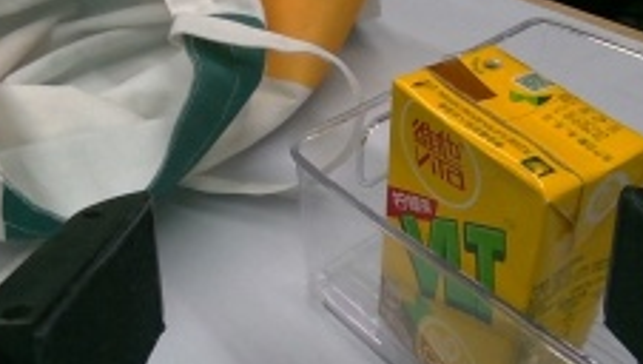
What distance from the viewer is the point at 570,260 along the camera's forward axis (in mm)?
161

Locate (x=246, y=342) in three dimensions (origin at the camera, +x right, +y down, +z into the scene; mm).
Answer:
(-30, 65, 252)

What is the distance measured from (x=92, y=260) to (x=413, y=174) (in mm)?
128

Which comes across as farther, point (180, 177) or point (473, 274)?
point (180, 177)

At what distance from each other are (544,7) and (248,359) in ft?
1.261

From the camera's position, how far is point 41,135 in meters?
0.310

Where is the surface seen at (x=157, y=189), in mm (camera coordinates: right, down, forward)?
(-68, 3, 259)

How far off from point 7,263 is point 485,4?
15.47 inches

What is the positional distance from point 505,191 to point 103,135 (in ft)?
0.687

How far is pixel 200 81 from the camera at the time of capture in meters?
0.270

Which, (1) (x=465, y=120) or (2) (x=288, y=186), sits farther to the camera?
(2) (x=288, y=186)

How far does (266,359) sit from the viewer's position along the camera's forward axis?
245mm

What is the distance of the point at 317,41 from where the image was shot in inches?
14.12

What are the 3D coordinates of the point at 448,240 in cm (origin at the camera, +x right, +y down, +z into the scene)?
(3.9, 1.8, 18.7)

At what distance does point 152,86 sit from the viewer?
0.347 metres

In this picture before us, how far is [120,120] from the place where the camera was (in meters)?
0.320

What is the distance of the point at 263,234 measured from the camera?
0.300 m

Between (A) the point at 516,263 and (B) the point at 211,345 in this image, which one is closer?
(A) the point at 516,263

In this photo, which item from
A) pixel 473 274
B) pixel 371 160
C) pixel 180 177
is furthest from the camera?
pixel 180 177

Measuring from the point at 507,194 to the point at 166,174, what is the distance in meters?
0.154

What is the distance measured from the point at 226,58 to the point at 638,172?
192 millimetres

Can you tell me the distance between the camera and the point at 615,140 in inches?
6.08

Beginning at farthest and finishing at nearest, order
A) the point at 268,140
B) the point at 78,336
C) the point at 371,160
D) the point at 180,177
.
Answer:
the point at 268,140, the point at 180,177, the point at 371,160, the point at 78,336
